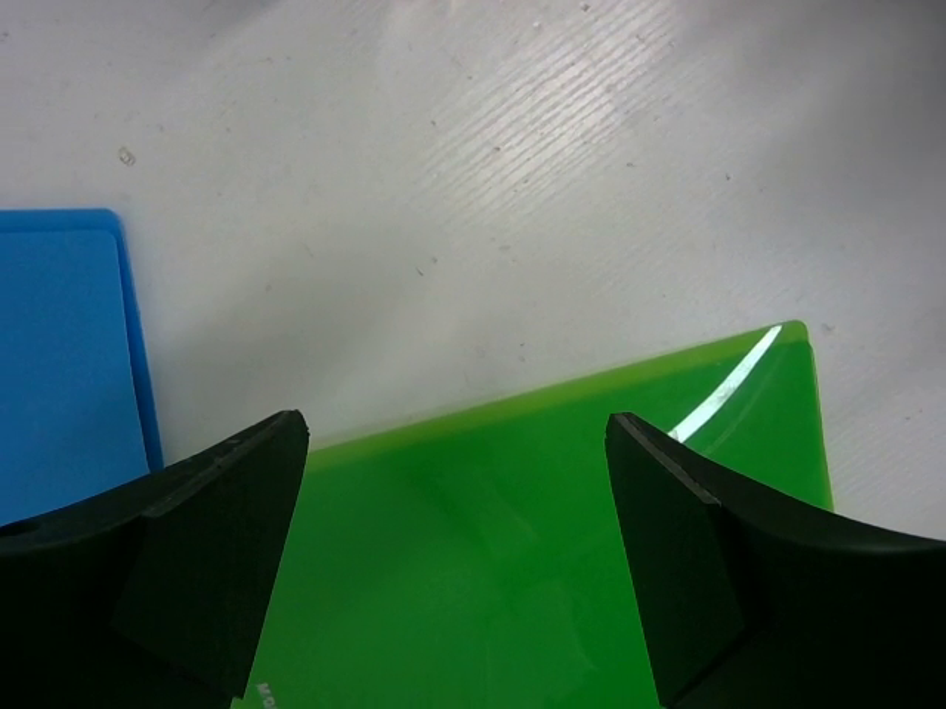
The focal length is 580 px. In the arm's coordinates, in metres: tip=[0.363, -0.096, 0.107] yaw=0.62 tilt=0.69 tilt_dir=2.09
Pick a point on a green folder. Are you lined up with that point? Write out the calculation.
Green folder: pixel (454, 575)
Where the gripper would land if lowered vertically: (443, 354)
Gap right in the picture ≈ 0.004 m
Gap up in the picture ≈ -0.105 m
Picture right, in the arm's axes = (cos(yaw), sin(yaw)) = (cos(0.62), sin(0.62)) = (0.814, 0.581)
Picture up, in the arm's axes = (-sin(yaw), cos(yaw)) = (-0.581, 0.814)
Move = gap right * picture right + gap up * picture up = 0.004 * (0.814, 0.581) + (-0.105) * (-0.581, 0.814) = (0.064, -0.083) m
New position = tip + move = (0.363, -0.096) + (0.064, -0.083) = (0.427, -0.179) m
Length of the move = sqrt(0.064^2 + (-0.083)^2) = 0.105 m
Lined up (within 0.02 m)? 0.105 >= 0.02, so no
